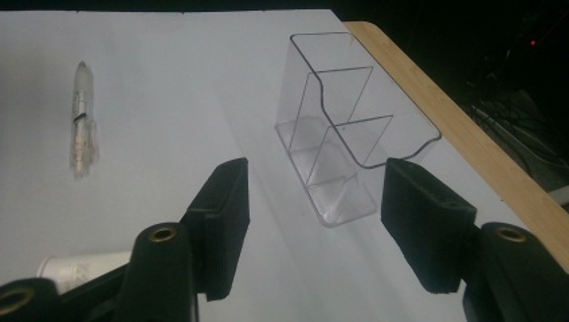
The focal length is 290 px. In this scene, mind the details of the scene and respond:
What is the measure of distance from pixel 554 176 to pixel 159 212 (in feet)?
6.209

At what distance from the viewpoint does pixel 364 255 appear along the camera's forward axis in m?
0.239

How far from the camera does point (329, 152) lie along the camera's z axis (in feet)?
0.724

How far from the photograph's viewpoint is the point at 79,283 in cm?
17.2

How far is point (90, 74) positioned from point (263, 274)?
27.8cm

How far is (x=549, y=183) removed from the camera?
1.411 meters

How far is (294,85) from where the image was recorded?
245 millimetres

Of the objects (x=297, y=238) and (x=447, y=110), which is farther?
(x=447, y=110)

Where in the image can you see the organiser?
(342,133)

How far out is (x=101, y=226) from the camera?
0.215 m

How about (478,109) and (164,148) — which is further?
(478,109)

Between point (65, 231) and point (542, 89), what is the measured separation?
2.090m

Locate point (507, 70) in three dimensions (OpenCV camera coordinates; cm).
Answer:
(126.7, -51.2, 163.8)

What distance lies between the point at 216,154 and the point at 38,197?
13.9 cm

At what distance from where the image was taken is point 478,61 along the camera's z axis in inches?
59.23

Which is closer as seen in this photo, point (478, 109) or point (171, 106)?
point (171, 106)

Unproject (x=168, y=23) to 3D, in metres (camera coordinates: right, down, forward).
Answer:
(-0.158, -0.188, 0.397)

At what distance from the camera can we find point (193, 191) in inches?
9.74
